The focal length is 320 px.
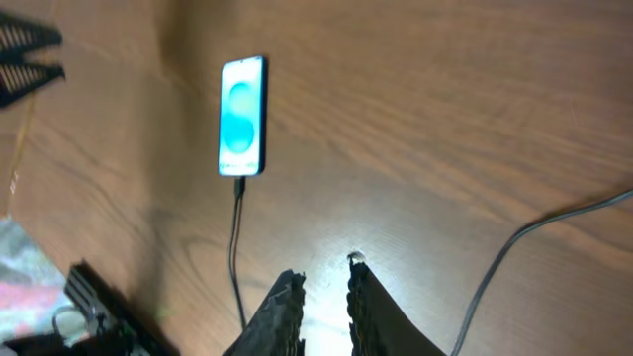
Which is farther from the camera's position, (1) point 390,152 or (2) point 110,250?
(2) point 110,250

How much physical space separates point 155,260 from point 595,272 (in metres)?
0.56

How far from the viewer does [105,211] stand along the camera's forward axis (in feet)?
1.95

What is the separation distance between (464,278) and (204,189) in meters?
0.36

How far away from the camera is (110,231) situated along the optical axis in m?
0.58

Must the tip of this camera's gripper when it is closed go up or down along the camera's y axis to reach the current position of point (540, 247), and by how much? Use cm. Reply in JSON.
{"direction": "down", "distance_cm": 2.8}

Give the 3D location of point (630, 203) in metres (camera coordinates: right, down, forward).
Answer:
(0.253, 0.021, 0.255)

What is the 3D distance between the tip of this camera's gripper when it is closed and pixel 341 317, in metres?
0.30

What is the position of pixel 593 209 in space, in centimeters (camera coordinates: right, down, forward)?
(23.3, 2.7, 26.4)

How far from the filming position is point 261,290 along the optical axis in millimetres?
420

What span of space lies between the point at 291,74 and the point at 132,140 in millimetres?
336

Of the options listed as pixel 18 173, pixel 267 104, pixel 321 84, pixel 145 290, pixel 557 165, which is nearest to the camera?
pixel 557 165

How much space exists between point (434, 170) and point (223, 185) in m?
0.29

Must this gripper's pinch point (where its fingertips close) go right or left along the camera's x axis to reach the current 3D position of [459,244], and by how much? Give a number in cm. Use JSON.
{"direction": "right", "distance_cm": 14.2}

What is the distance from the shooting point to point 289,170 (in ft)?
1.33

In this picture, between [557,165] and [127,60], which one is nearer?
[557,165]

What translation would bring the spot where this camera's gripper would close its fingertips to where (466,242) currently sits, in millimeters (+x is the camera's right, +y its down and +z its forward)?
(148, 29, 214)

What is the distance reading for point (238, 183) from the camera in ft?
1.45

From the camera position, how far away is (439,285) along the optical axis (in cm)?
31.8

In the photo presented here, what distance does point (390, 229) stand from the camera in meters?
0.34

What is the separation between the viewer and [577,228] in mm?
270

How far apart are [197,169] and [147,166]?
11.8cm

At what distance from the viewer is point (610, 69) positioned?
0.867 ft

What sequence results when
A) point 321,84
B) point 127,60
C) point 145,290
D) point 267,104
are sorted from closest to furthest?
1. point 321,84
2. point 267,104
3. point 145,290
4. point 127,60

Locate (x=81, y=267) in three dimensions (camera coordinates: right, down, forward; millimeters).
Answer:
(-447, 176, 612)

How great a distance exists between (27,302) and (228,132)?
949 millimetres

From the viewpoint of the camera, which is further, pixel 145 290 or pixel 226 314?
pixel 145 290
